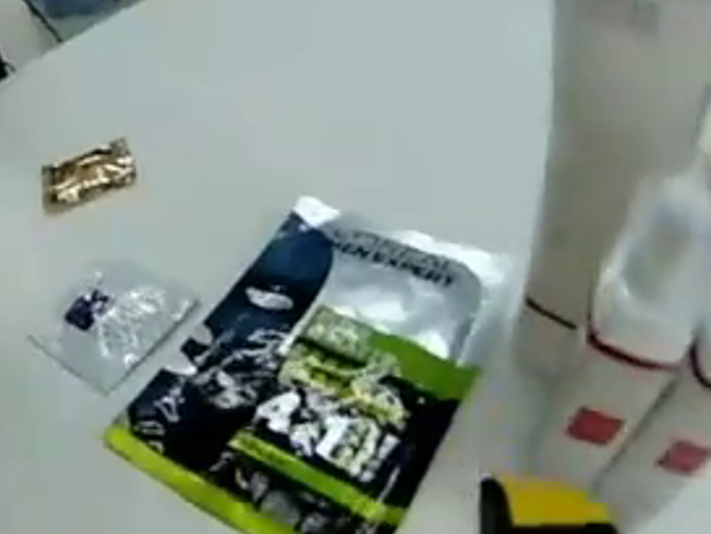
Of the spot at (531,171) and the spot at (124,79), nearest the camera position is the spot at (531,171).
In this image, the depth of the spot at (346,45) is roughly four hundred forty-nine millimetres.
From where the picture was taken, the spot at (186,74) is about four hundred twenty-nine millimetres away.
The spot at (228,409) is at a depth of two hundred two millimetres.
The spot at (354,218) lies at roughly two hundred eighty-three millimetres from the camera.
